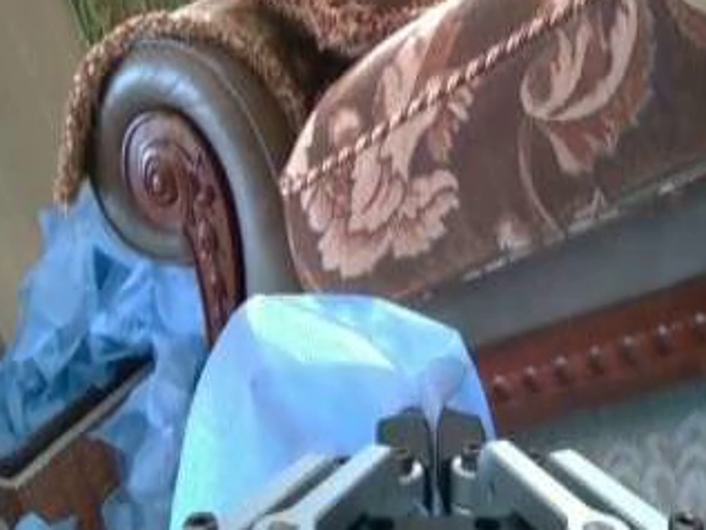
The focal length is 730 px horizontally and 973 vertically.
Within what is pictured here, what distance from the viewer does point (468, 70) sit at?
0.74 metres

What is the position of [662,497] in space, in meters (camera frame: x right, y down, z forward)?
(0.345, 0.193, 0.804)

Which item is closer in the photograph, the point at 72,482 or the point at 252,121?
the point at 252,121

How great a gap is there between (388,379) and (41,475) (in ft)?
4.56

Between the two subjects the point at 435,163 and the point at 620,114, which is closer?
the point at 620,114

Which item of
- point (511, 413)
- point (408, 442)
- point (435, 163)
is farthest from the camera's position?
point (511, 413)

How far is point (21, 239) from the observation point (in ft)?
7.83

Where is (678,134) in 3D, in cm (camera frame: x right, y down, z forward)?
(30.1, -9.0, 65.2)

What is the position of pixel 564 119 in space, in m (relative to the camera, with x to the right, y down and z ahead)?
(0.208, -0.108, 0.697)

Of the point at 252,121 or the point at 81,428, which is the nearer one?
the point at 252,121

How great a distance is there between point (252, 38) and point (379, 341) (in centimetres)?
78.5

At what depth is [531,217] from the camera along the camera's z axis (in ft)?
2.41

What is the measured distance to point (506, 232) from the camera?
0.75 metres

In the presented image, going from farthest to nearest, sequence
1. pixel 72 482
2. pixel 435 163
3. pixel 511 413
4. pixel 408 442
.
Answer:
pixel 72 482, pixel 511 413, pixel 435 163, pixel 408 442

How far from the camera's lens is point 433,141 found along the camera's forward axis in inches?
30.10

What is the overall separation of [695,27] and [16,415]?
1370 millimetres

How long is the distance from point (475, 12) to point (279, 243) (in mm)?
355

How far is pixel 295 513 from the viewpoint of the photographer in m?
0.14

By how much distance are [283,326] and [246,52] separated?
765mm

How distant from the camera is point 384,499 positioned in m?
0.15

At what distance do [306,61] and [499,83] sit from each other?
0.34 meters

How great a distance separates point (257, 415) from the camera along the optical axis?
0.21 meters

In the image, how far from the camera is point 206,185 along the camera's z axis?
97.6 cm
